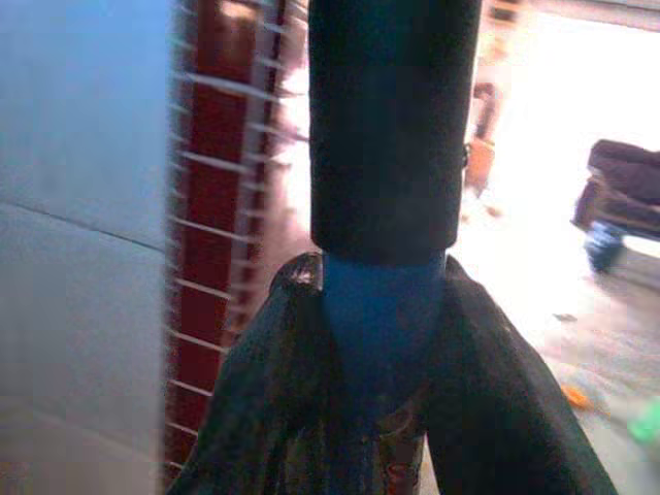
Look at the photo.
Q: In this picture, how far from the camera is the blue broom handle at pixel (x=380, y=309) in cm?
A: 6.6 centimeters
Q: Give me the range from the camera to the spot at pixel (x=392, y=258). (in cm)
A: 6.3 centimeters
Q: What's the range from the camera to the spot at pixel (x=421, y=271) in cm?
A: 6.5 centimeters
